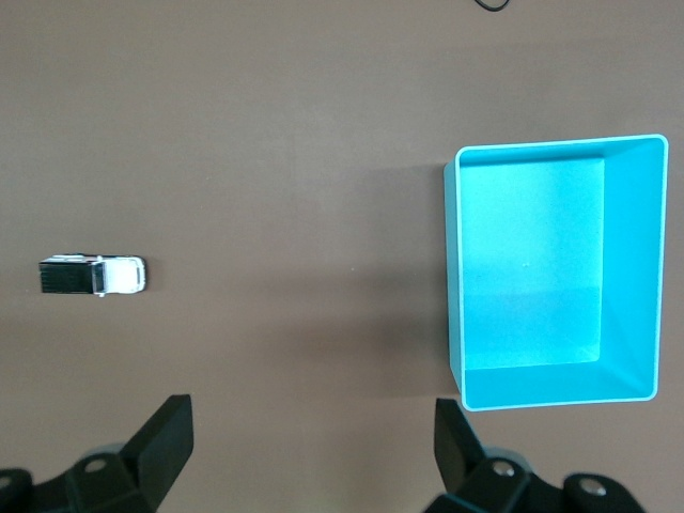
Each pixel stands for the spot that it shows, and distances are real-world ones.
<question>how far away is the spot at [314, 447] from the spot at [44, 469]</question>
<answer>About 418 mm apart.</answer>
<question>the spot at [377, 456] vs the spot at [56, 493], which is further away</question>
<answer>the spot at [377, 456]</answer>
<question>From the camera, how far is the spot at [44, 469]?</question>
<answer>It's about 630 mm away.</answer>
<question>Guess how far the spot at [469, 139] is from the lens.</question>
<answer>It's 560 mm away.</answer>
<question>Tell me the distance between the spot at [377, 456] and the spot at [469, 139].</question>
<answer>approx 480 mm</answer>
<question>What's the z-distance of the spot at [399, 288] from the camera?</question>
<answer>Approximately 587 mm.</answer>
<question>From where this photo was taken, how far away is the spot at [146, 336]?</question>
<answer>601 mm.</answer>
